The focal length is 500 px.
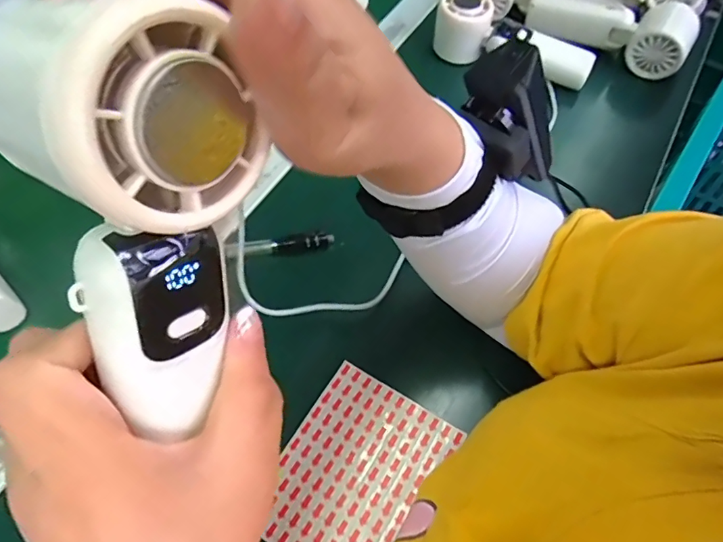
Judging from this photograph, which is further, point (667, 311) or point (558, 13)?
point (558, 13)

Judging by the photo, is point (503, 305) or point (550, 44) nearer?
point (503, 305)

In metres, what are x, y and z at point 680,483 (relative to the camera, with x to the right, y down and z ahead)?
(0.116, 0.077, 0.179)

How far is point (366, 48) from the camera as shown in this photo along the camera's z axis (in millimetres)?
139

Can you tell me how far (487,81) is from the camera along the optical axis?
0.217 metres

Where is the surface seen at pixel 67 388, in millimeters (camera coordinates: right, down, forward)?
(-80, 32, 140)

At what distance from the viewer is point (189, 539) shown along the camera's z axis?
0.150 meters

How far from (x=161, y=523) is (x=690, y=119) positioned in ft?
2.707

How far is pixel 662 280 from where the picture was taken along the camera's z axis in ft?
0.727

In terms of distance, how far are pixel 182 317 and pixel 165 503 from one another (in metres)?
0.054

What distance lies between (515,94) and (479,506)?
19.1 cm

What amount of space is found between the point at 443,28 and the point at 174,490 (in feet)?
1.638

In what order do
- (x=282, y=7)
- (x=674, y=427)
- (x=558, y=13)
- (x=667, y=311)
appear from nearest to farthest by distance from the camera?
(x=282, y=7) < (x=674, y=427) < (x=667, y=311) < (x=558, y=13)

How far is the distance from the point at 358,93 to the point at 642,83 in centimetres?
49.0

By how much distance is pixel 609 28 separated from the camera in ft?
1.625

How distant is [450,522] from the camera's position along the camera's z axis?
24.5 cm

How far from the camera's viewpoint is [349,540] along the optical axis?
1.013 feet

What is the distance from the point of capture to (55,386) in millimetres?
138

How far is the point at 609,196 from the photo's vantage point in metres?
0.456

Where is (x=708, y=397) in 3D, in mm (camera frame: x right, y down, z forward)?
(136, 49, 191)

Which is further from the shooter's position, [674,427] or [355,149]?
[674,427]

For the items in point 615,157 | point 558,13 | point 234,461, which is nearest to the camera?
point 234,461
